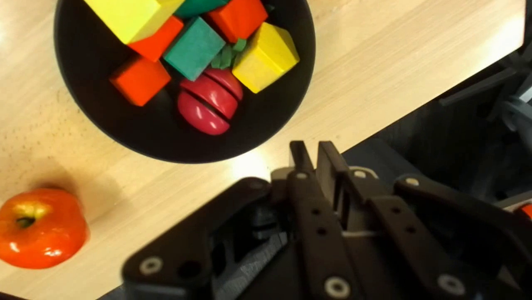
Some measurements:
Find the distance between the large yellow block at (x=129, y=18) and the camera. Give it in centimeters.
Close to 16.5 centimeters.

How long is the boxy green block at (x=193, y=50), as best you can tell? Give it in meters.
Best guess, 0.038 meters.

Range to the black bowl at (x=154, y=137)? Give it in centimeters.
Around 23.7 centimeters.

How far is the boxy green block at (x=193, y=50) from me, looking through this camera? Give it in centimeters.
Approximately 21.5 centimeters.

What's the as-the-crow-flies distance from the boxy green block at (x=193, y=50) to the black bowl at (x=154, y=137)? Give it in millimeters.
Straight line: 73 millimeters.

